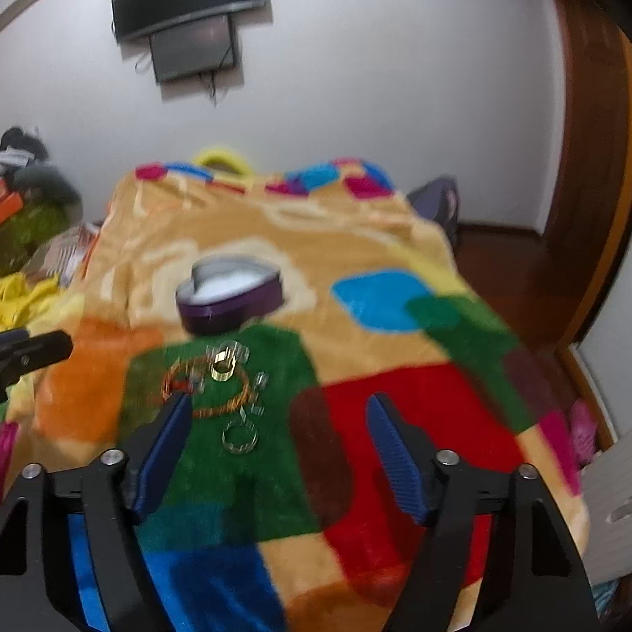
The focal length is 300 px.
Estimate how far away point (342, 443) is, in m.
0.17
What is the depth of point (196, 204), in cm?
64.5
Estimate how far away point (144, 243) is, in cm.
44.3
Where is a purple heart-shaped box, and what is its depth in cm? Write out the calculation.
Position in the image: (233, 297)
Edges: (177, 305), (280, 279)
Size in the image = sqrt((280 - 177)^2 + (305 - 279)^2) = 106 px
Physical size: about 9.9 cm
Distance = focal length * physical size / size in the image = 300 * 9.9 / 106 = 28.0 cm
